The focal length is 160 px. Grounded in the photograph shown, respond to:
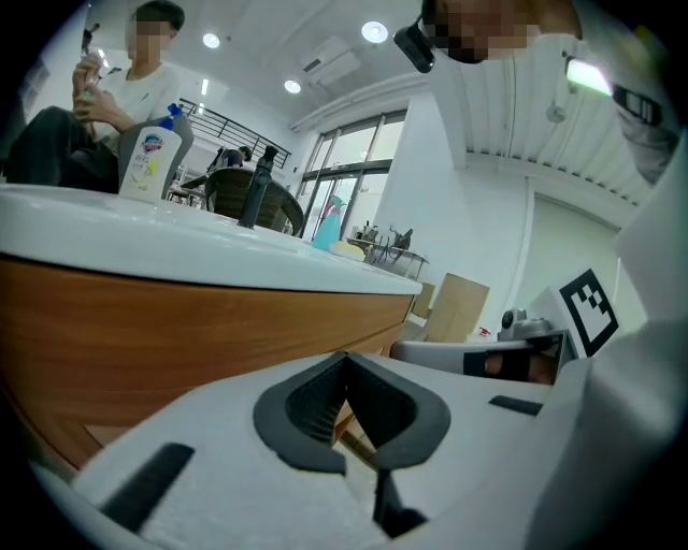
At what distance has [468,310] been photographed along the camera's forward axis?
178.5cm

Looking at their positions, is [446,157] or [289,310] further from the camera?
[446,157]

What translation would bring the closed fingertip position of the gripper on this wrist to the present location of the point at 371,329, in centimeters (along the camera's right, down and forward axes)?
(3.6, 3.8, 13.7)

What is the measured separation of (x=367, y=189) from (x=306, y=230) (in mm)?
2028

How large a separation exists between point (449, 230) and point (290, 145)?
20.982ft

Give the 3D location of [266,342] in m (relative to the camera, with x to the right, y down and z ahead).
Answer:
(-0.062, 0.056, 0.116)

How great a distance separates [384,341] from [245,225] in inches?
16.09

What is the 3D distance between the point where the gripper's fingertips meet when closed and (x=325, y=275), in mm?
60

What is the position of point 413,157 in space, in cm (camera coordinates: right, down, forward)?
(124.8, -206.3, 243.5)

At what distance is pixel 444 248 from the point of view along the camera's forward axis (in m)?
2.077

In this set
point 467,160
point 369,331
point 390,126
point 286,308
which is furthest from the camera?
point 390,126

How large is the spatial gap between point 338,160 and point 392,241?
142.33 inches

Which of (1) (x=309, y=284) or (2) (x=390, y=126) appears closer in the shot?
(1) (x=309, y=284)

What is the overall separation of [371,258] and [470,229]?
1457 millimetres

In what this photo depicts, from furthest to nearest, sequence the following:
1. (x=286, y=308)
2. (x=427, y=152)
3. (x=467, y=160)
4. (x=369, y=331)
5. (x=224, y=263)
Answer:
(x=427, y=152)
(x=467, y=160)
(x=369, y=331)
(x=286, y=308)
(x=224, y=263)

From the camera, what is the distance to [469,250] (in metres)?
1.868

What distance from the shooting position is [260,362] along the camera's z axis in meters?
0.117

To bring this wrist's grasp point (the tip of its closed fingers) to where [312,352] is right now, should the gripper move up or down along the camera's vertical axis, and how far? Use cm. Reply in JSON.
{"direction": "down", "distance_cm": 3.1}

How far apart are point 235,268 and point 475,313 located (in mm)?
2457

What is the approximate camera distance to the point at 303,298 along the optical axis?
128 millimetres

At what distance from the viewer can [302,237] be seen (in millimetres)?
4553

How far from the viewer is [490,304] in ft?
5.366

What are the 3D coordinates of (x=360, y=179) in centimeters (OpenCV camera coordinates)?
(39.1, -214.4, 347.4)

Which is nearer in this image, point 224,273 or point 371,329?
point 224,273

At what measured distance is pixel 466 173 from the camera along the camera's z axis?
6.214 feet

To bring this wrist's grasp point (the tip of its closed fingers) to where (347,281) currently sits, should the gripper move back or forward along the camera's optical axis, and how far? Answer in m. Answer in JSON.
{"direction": "forward", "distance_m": 0.048}

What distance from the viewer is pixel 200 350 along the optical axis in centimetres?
8.7
